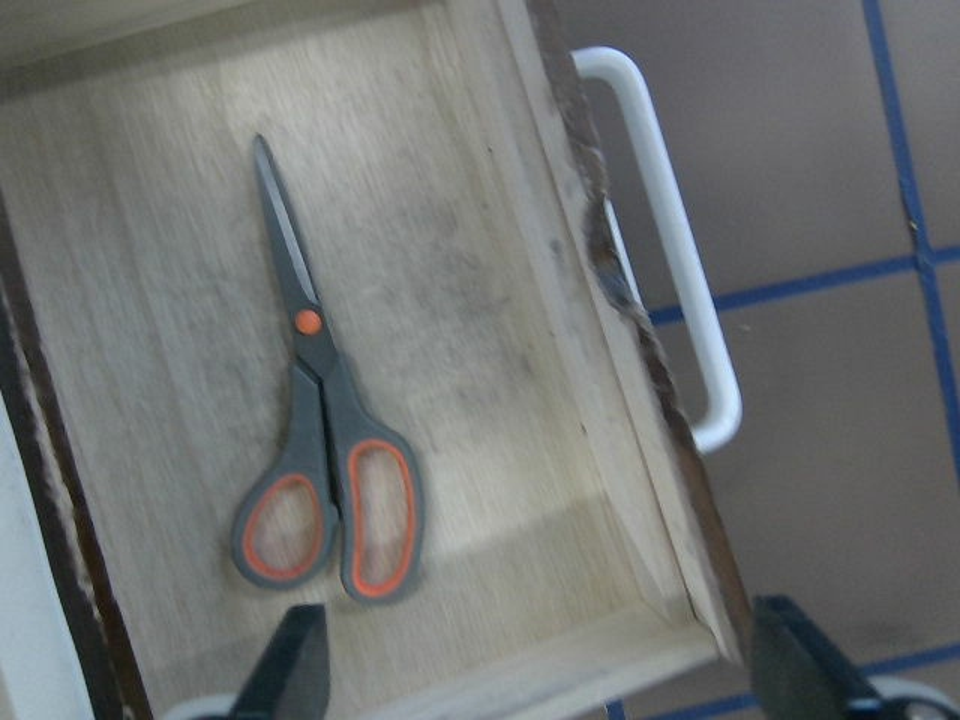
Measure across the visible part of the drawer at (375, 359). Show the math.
Actual span ≈ 20.1 cm
Opposite edges: (20, 359), (659, 359)
Apparent span = 659 − 20 = 639 px
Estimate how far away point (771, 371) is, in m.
0.416
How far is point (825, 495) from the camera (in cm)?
41.9
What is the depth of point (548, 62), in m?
0.237
